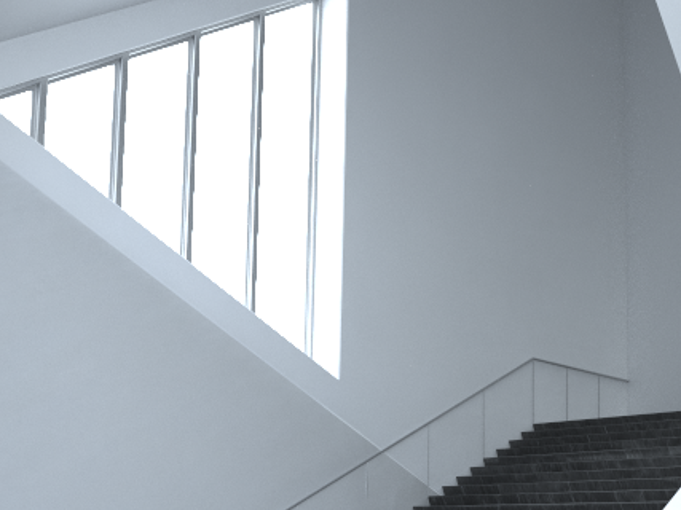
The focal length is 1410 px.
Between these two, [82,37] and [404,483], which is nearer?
[82,37]

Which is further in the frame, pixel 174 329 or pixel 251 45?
pixel 251 45

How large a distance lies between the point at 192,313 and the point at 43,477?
123 inches

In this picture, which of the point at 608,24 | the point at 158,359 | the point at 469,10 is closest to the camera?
the point at 158,359

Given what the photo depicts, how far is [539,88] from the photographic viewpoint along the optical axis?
25.1 m

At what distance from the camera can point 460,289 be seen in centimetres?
2242

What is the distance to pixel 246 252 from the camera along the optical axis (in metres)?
19.4

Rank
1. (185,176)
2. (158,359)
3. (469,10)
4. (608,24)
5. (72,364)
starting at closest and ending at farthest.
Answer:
1. (72,364)
2. (158,359)
3. (185,176)
4. (469,10)
5. (608,24)

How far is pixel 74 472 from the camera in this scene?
15776mm

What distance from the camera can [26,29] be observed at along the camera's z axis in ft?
52.1

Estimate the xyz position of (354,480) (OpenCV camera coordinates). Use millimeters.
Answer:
(199, 3168, 19778)

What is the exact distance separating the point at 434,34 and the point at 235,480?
8.45m

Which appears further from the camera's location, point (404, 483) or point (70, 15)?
point (404, 483)

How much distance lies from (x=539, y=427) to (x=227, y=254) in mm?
7168

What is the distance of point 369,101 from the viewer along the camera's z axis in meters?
21.1

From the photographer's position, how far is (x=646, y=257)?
1047 inches

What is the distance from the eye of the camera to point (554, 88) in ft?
83.7

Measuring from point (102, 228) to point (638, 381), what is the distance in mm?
13028

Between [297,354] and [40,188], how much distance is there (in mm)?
4766

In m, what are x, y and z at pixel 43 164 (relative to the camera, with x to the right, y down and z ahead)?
(-3.37, -1.03, 15.97)

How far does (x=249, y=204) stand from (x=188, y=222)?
4.34 ft

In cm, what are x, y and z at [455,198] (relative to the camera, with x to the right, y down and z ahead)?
(180, -89, 2261)

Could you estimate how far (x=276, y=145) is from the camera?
20.2m
